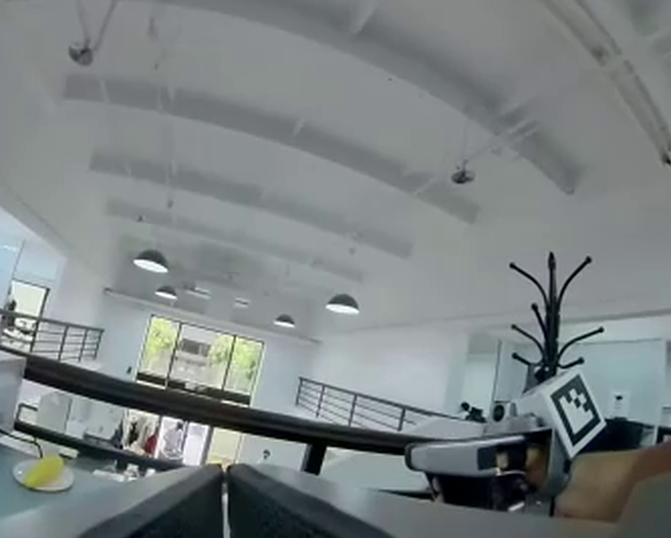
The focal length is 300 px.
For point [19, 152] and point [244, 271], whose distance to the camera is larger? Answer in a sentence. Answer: Point [244, 271] is further.
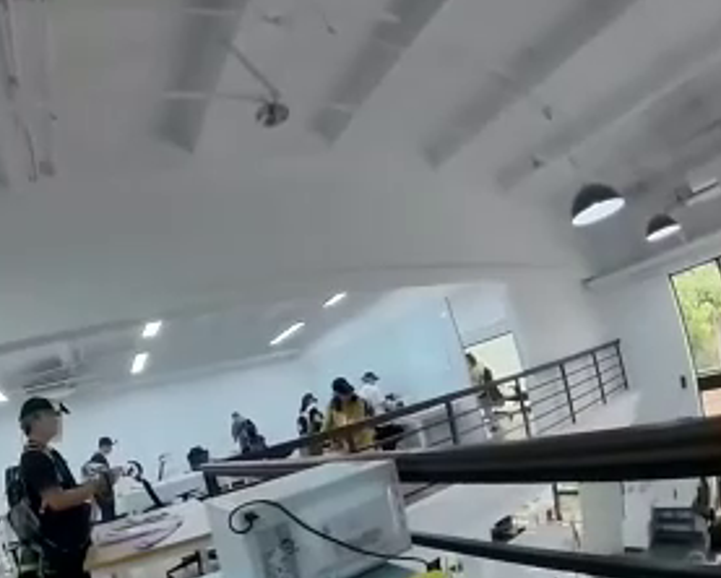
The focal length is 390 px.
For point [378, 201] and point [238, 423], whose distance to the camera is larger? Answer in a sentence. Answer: Point [238, 423] is further.
